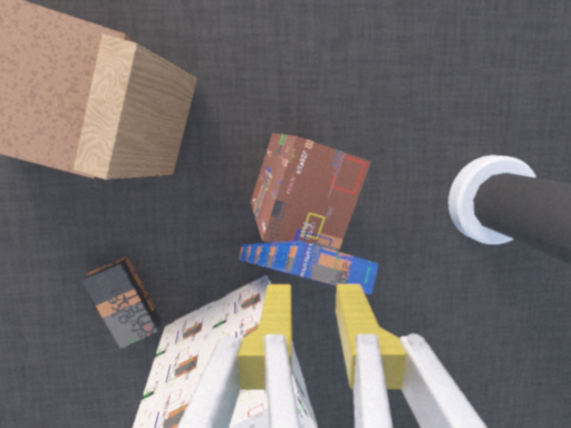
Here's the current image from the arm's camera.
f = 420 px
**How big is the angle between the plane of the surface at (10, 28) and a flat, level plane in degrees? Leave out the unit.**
0

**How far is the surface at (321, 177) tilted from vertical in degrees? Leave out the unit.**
90

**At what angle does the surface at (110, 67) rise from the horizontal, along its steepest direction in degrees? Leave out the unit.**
16

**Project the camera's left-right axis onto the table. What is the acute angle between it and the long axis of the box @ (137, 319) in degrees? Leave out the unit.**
68

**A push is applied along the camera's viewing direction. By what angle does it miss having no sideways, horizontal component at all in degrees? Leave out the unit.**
14

